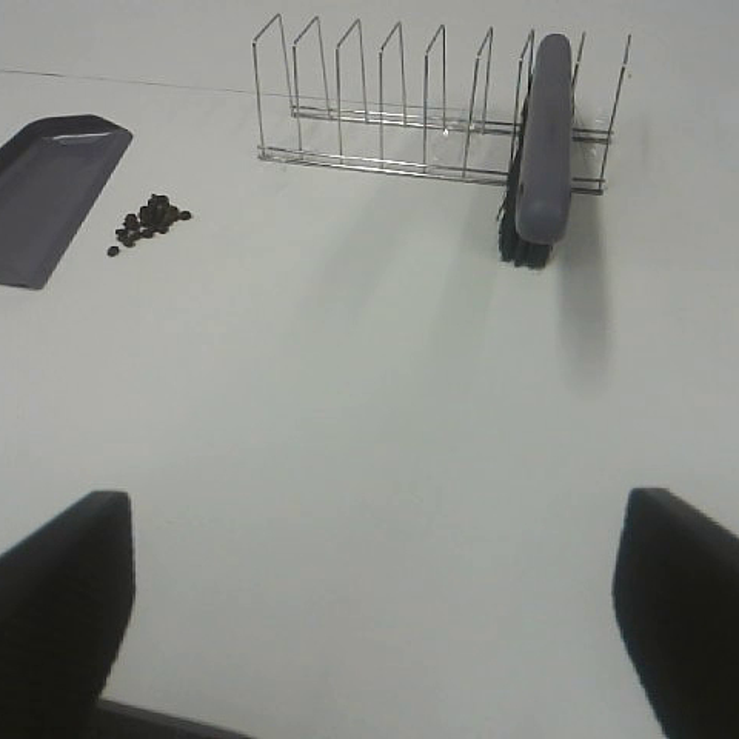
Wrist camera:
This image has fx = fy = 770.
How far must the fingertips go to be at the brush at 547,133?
0.396 m
